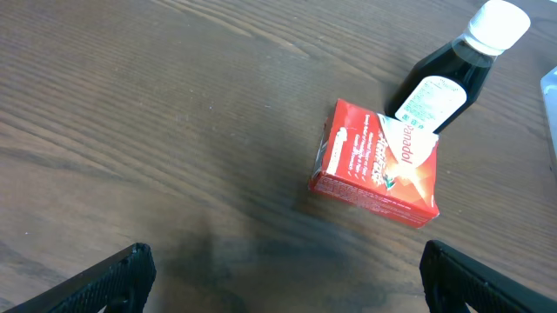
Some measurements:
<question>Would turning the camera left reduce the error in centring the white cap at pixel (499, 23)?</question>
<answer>no</answer>
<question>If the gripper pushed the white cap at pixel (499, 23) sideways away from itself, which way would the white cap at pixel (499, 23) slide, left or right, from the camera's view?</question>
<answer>right</answer>
